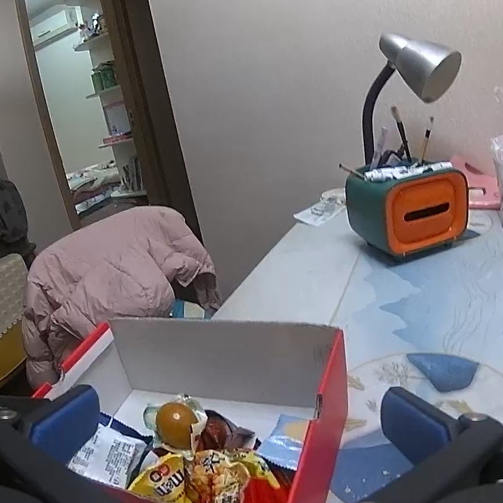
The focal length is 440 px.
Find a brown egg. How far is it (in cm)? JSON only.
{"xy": [174, 419], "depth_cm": 36.1}
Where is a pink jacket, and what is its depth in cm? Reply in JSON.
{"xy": [112, 268], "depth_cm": 110.2}
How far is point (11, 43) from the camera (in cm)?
167.8
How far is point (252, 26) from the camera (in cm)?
107.7
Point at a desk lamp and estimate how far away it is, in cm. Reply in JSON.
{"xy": [421, 210], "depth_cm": 68.0}
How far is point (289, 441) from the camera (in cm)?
38.2
